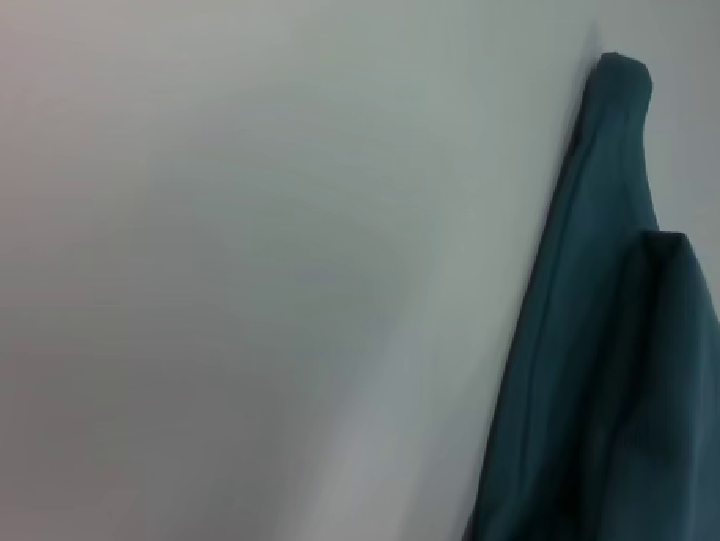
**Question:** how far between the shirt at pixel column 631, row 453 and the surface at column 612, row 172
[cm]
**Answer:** 9.5 centimeters.

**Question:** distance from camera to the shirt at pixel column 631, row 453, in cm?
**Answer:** 24.4 centimeters.

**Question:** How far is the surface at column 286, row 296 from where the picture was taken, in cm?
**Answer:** 14.8 centimeters.

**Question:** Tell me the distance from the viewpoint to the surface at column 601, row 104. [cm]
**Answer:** 29.5 centimeters.

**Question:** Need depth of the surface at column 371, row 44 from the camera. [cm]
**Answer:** 17.5 centimeters.

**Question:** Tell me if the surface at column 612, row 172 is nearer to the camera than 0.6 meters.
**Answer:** Yep.

